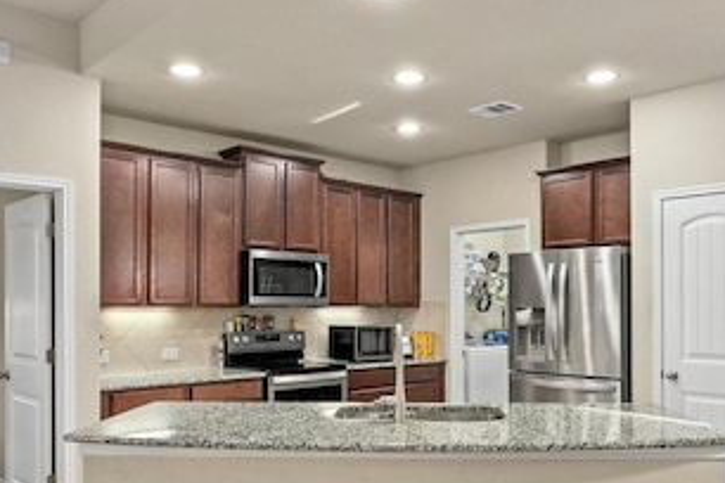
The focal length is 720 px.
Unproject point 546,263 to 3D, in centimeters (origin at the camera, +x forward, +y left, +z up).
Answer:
(492, -128, -17)

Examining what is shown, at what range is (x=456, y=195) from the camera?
246 inches

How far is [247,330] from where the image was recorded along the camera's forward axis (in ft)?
18.1

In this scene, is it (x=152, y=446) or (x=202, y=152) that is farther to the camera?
(x=202, y=152)

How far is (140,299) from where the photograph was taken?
469cm

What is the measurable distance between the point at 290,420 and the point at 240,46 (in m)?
1.97

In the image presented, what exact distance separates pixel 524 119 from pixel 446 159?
4.42 ft

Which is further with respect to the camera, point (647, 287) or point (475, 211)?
point (475, 211)

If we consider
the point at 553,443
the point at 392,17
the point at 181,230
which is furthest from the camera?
the point at 181,230

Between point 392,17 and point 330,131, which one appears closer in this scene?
point 392,17

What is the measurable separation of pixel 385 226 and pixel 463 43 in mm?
2753

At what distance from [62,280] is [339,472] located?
2.29 meters

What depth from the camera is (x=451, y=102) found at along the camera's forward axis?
469cm

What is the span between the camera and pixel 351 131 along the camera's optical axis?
549 centimetres

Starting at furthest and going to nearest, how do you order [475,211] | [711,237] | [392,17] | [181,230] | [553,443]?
[475,211] > [181,230] > [711,237] > [392,17] > [553,443]

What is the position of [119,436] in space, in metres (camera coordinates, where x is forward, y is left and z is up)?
(2.40, 0.82, -0.66)

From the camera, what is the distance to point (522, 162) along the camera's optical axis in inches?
226

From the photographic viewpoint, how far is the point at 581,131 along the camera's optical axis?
17.5ft

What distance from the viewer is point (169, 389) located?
4451 mm

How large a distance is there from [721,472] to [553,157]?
3.57 meters

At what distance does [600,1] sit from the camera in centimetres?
316

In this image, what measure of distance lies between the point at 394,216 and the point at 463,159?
2.52 feet

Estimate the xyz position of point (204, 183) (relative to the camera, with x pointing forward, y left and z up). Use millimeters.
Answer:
(5068, 1081, 384)
